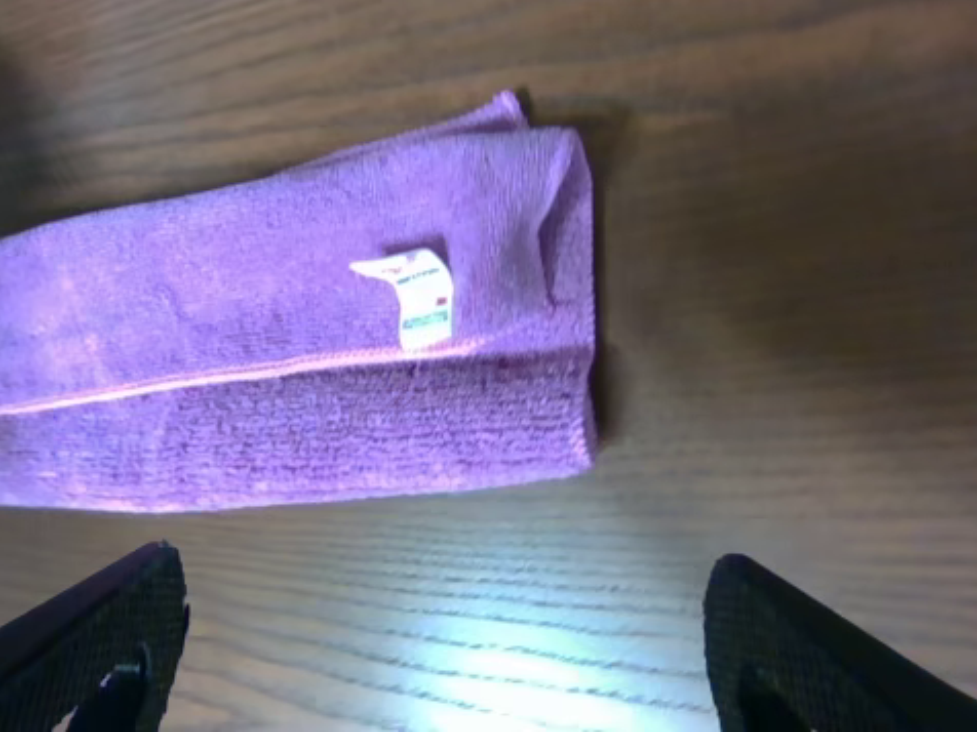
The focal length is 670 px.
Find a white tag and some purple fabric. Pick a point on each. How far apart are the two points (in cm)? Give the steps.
White tag: at (417, 273), depth ~ 19.2 cm
Purple fabric: at (148, 361), depth ~ 23.3 cm
Gap in the image plane ~ 9.9 cm
Depth gap = 23.3 - 19.2 = 4.1 cm
Distance = sqrt(gap in the image plane**2 + depth gap**2) = sqrt(9.9**2 + 4.1**2) = 10.7 cm
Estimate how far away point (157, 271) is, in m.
0.226
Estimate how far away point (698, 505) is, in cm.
17.5
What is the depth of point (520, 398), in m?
0.185
